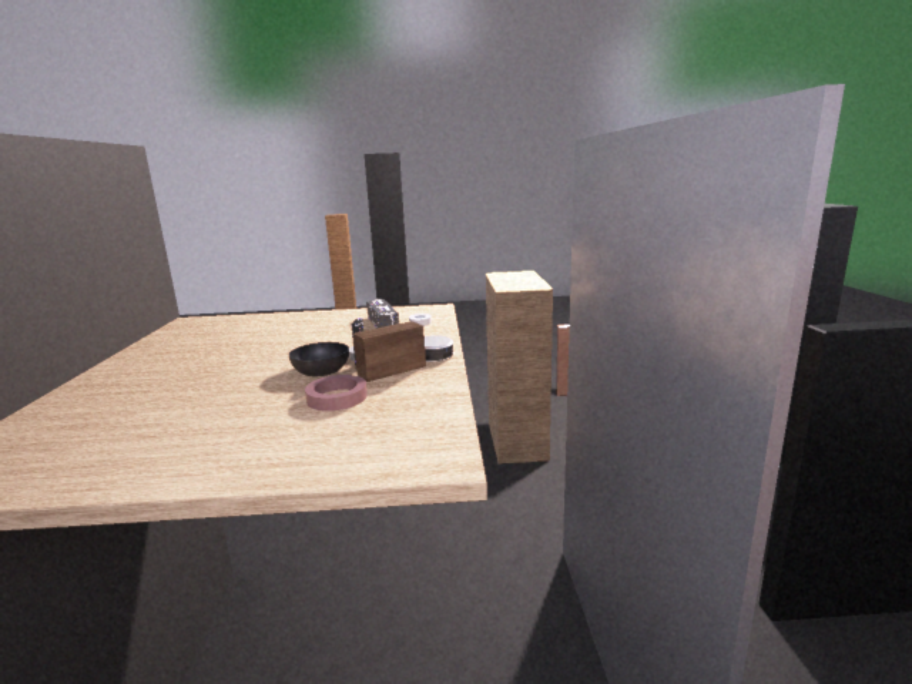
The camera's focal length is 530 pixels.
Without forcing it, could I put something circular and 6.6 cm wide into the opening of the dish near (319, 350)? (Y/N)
Y.

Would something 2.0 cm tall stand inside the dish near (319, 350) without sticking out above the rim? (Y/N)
Y.

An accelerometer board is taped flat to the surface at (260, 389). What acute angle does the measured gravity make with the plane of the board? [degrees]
90 deg.

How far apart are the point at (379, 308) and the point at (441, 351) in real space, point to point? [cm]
34.3 cm.

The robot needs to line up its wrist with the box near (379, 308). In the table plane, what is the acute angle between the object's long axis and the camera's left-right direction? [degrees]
70 deg.

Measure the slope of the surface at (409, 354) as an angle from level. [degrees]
90 deg.

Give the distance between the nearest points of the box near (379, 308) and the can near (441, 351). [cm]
18.4 cm.

